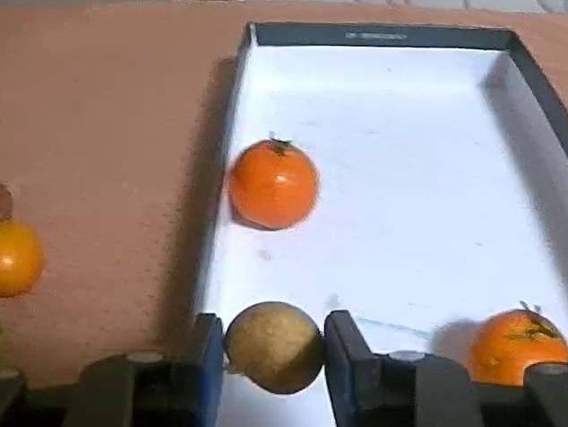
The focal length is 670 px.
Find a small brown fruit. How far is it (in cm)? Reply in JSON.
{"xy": [275, 344], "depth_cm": 13.7}
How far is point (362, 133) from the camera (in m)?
0.377
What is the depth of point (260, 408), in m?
0.227
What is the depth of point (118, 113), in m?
0.400
